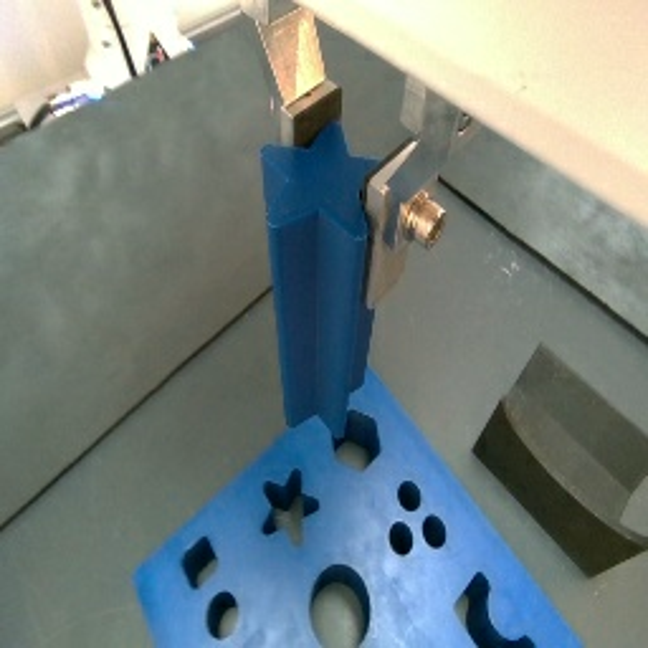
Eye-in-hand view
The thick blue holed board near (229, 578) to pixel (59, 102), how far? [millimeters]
531 millimeters.
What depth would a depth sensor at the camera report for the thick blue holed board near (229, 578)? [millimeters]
285 millimeters.
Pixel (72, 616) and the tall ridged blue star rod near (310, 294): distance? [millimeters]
322 millimeters.
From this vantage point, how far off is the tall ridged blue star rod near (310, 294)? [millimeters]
139 millimeters.
